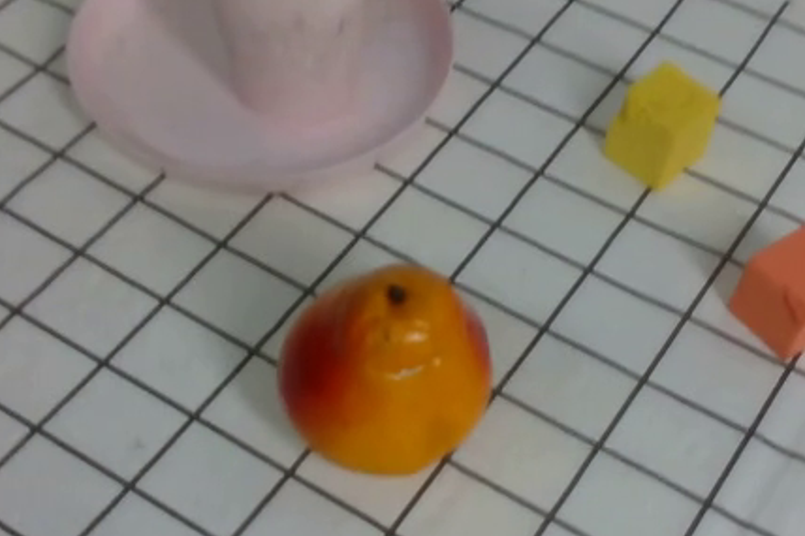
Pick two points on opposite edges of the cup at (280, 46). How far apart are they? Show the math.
Actual span ≈ 6.3 cm
Edges: (226, 46), (363, 46)
Span in the image = 363 − 226 = 137 px
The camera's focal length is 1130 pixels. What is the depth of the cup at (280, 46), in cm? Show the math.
Depth = focal length × actual span ÷ span in the image = 1130 × 6.3 ÷ 137 = 52.0 cm
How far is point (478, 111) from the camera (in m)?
0.57
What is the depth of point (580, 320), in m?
0.50
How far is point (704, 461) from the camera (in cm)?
46.6
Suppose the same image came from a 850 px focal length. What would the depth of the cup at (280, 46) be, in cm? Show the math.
Depth = focal length × actual span ÷ span in the image = 850 × 6.3 ÷ 137 = 39.1 cm
